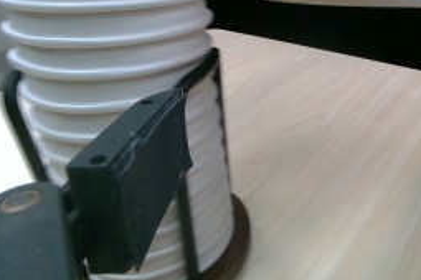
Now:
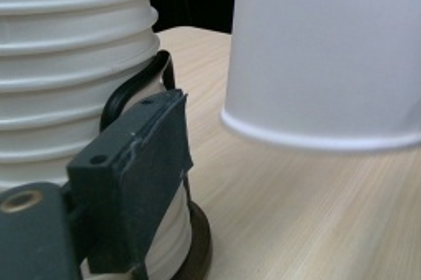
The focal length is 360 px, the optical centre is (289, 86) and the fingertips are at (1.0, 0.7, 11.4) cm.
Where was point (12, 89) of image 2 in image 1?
[94, 77]
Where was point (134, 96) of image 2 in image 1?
[193, 87]
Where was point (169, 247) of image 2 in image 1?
[212, 234]
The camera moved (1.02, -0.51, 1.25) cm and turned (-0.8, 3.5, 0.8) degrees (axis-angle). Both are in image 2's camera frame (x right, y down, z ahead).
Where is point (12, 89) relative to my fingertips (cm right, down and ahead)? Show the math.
In image 1: (94, 77)
Lens distortion: small
With the camera's turn undone = (94, 77) rotated by (0.8, -3.5, -0.8) degrees = (64, 75)
Shift in x = 64 - 12 = 52 px
Pixels from centre = 64 - 289 = -225 px
Depth = (focal length · move right - pixels from centre · move ahead) / shift = (360 · 1.02 - (-225) · 1.25) / 52 = (367.2 - (-281.25)) / 52 = 648.45 / 52 = 12.5 cm
Right of the camera = (x - centre x) · depth / focal length = (12 - 289) · 12.5 / 360 = -9.6 cm
Down from the camera = (y - centre y) · depth / focal length = (89 - 86) · 12.5 / 360 = 0.1 cm
Offset = (right, down, depth) - fingertips = (-9.6, 0.1, 12.5) - (1.0, 0.7, 11.4) = (-10.6, -0.6, 1.1) cm
Between the fingers? no
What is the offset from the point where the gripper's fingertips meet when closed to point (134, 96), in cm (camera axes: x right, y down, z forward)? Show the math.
In image 1: (193, 87)
Lens distortion: small
With the camera's turn undone = (193, 87) rotated by (0.8, -3.5, -0.8) degrees = (169, 83)
Shift in x = 169 - 134 = 35 px
Pixels from centre = 169 - 289 = -120 px
Depth = (focal length · move right - pixels from centre · move ahead) / shift = (360 · 1.02 - (-120) · 1.25) / 35 = (367.2 - (-150)) / 35 = 517.2 / 35 = 14.8 cm
Right of the camera = (x - centre x) · depth / focal length = (134 - 289) · 14.8 / 360 = -6.4 cm
Down from the camera = (y - centre y) · depth / focal length = (96 - 86) · 14.8 / 360 = 0.4 cm
Offset = (right, down, depth) - fingertips = (-6.4, 0.4, 14.8) - (1.0, 0.7, 11.4) = (-7.4, -0.3, 3.4) cm
Between the fingers? no
